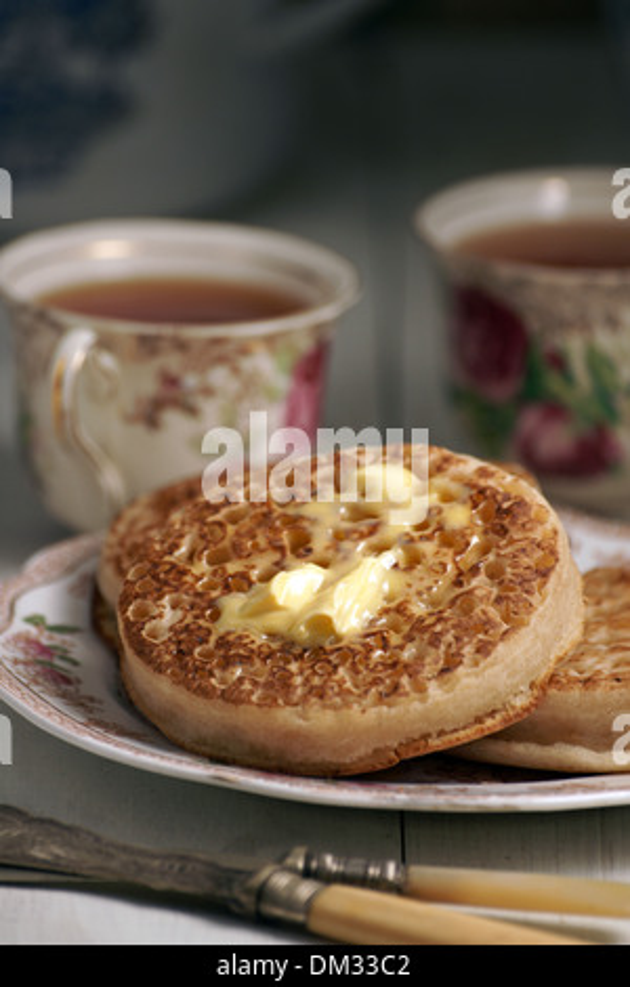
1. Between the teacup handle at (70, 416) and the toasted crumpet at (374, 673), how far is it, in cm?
roughly 17 cm
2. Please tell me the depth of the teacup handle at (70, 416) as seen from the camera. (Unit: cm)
roughly 59 cm
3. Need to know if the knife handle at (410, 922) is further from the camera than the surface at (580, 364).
no
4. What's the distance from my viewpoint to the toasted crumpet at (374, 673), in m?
roughly 0.45 m
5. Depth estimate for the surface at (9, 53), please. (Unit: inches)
roughly 26 in
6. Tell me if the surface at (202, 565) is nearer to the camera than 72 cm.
yes
